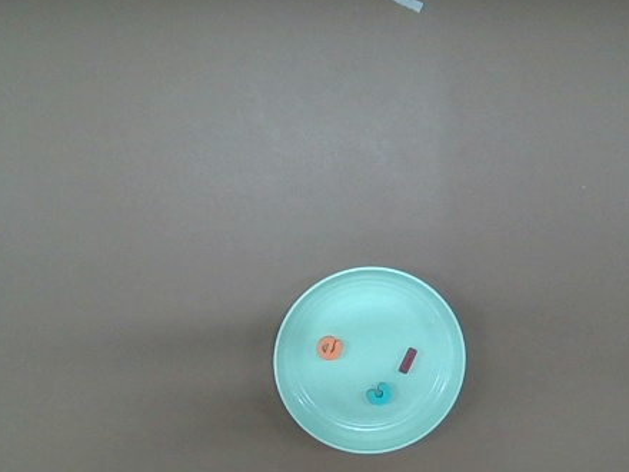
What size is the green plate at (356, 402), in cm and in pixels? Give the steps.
Real size: about 19.8 cm
Edge pixels: (273, 360), (465, 360)
Size in the image = 465 - 273 = 192 px
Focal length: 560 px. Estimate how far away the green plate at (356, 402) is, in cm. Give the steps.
Depth = focal length * real size / size in the image = 560 * 19.8 / 192 = 57.8 cm
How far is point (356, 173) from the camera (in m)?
0.570
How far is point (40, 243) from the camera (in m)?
0.573
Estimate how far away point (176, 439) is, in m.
0.604
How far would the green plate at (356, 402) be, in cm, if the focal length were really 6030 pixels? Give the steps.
Depth = focal length * real size / size in the image = 6030 * 19.8 / 192 = 621.8 cm
